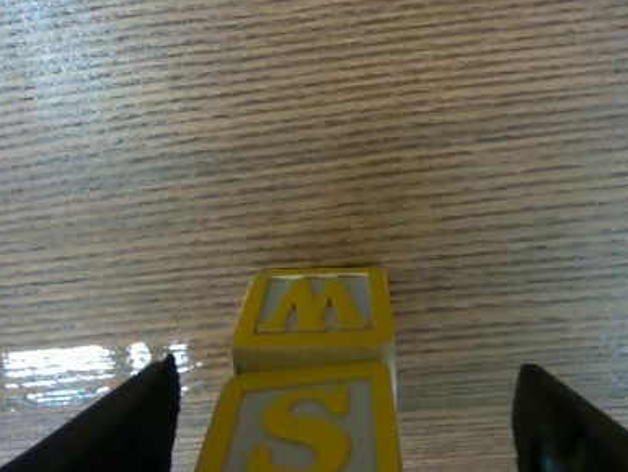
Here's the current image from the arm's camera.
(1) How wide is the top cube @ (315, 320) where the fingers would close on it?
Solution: Around 3.0 centimetres.
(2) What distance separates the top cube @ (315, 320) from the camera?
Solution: Around 10.3 centimetres.
